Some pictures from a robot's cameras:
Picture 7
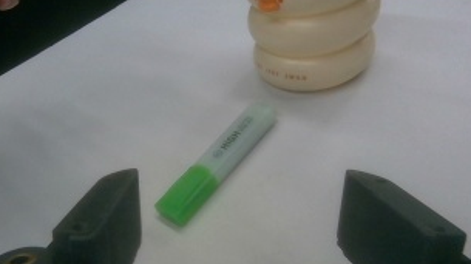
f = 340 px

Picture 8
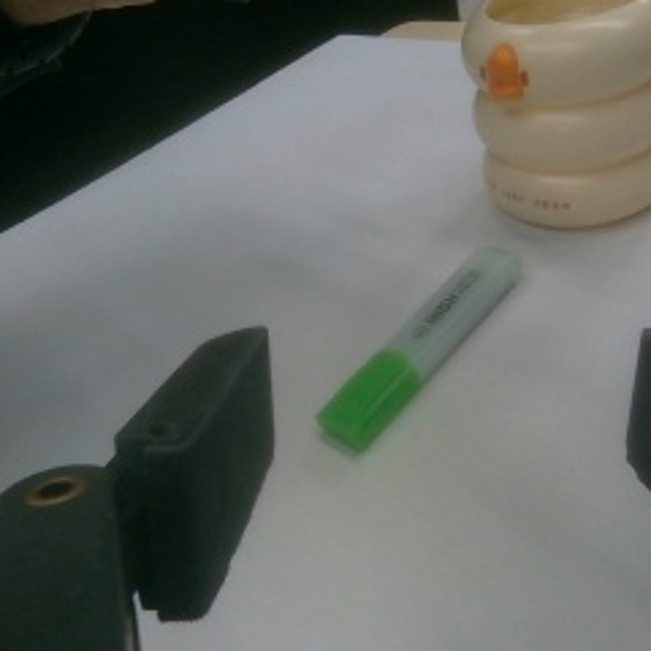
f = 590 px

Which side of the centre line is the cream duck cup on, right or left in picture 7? right
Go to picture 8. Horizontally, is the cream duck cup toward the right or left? right
